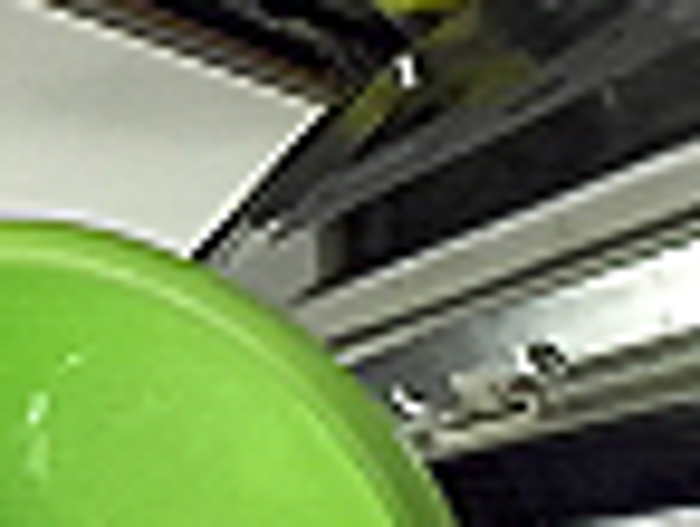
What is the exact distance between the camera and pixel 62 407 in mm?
193

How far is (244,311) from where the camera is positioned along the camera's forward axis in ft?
0.492

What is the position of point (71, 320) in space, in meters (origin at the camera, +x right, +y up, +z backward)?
(-0.059, -0.012, -0.181)

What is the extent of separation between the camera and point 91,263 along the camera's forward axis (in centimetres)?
15.4

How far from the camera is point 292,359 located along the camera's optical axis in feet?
0.495

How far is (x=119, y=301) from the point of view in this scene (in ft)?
0.577

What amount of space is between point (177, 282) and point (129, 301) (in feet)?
0.090

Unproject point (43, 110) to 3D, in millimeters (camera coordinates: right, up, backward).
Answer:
(-247, 124, -683)

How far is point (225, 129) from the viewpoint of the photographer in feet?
2.548

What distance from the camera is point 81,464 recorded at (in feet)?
0.643

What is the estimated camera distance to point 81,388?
19.1 cm

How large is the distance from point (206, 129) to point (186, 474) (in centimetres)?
60.6

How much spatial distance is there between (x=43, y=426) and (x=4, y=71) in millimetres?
505

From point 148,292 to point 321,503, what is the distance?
59 mm

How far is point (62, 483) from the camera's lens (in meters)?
0.196

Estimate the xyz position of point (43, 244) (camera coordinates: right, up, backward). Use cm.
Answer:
(-5.6, 0.4, -15.6)

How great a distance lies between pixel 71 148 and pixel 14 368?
59.3 centimetres
